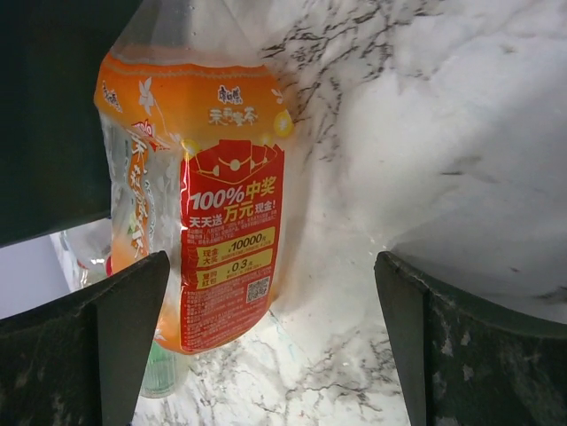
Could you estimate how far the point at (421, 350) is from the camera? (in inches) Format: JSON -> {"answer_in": 4.1}
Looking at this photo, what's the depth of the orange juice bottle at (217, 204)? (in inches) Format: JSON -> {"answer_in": 5.5}
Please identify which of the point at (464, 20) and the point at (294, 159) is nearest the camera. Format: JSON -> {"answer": "point at (464, 20)"}
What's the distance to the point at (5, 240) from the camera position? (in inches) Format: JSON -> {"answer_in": 7.7}
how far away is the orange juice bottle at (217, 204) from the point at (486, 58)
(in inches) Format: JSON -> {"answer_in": 4.2}
